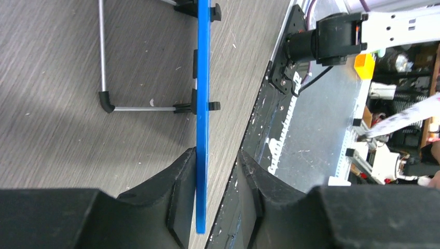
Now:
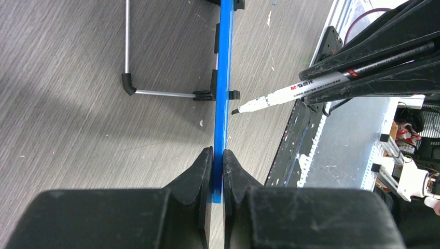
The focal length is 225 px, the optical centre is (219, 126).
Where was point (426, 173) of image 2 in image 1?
[398, 155]
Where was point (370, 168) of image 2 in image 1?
[344, 153]
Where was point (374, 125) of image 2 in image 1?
[347, 109]
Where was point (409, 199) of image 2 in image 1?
[383, 182]
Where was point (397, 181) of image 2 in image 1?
[371, 165]
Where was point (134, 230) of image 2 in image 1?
on the gripper
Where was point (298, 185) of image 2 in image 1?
[271, 171]
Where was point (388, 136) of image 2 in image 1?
[361, 121]
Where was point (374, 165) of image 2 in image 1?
[348, 149]
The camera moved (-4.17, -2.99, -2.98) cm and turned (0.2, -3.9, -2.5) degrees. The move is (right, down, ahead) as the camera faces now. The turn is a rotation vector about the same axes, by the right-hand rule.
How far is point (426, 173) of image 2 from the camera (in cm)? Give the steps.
Match in image 1: (398, 155)
Lens distortion: small
With the camera's turn undone = (398, 155) rotated by (-0.2, 3.9, 2.5) degrees = (423, 166)
Parallax in y = 166 - 173 = -7 px, too small to triangulate
Depth: about 88.3 cm
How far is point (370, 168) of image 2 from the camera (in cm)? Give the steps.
Match in image 1: (344, 153)
Lens distortion: small
With the camera's turn undone = (344, 153) rotated by (-0.2, 3.9, 2.5) degrees = (364, 161)
Parallax in y = 161 - 168 = -7 px, too small to triangulate
Depth: about 76.1 cm
